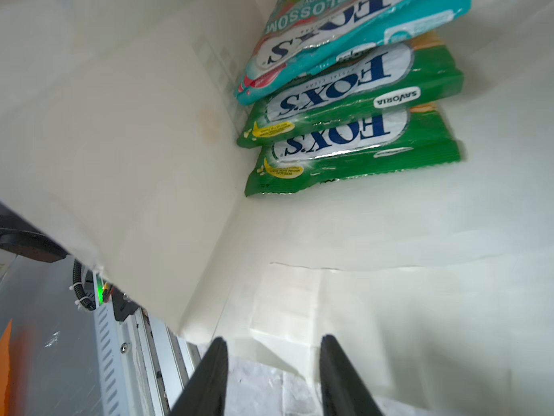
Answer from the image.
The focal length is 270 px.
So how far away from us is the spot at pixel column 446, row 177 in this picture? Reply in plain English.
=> The camera sees the spot at pixel column 446, row 177 at a depth of 14 cm.
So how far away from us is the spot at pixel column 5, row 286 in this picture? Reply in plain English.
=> The camera sees the spot at pixel column 5, row 286 at a depth of 56 cm.
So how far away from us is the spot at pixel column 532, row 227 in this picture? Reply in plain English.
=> The camera sees the spot at pixel column 532, row 227 at a depth of 10 cm.
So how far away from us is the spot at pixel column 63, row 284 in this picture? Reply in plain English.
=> The camera sees the spot at pixel column 63, row 284 at a depth of 43 cm.
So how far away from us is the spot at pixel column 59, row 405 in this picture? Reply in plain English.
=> The camera sees the spot at pixel column 59, row 405 at a depth of 33 cm.
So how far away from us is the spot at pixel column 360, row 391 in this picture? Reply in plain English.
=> The camera sees the spot at pixel column 360, row 391 at a depth of 7 cm.
